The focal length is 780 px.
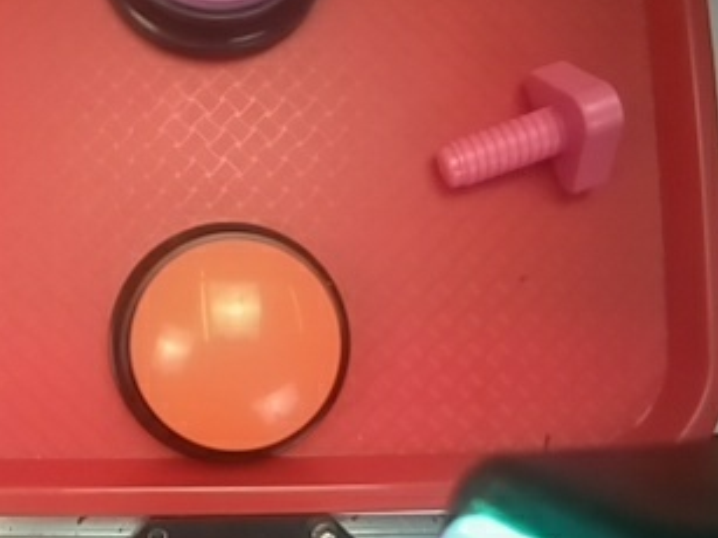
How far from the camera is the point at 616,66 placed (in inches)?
13.90

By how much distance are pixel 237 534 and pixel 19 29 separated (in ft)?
0.70

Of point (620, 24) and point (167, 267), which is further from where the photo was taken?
point (620, 24)

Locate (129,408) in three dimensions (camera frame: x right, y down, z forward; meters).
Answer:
(-0.084, 0.053, 0.282)

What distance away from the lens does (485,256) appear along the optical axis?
12.94 inches

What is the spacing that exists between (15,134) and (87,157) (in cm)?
3.0

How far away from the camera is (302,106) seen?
12.44 inches

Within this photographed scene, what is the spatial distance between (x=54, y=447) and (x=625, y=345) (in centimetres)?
23.2

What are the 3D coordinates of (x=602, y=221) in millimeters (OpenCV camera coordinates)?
(99, -19, 343)

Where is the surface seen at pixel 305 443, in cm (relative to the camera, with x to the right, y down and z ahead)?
(-1.9, 6.7, 30.1)

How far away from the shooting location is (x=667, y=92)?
35.2cm

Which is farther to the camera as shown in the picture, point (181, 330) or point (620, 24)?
point (620, 24)

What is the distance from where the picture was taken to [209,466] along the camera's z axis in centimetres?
28.7

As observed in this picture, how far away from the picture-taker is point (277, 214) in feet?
1.01

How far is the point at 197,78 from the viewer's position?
0.31 m

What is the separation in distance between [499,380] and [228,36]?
17.2 centimetres

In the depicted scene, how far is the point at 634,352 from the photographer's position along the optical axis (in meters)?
0.34

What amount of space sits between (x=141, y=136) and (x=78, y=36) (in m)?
0.05

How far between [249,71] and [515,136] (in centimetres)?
10.7

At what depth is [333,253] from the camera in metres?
0.31
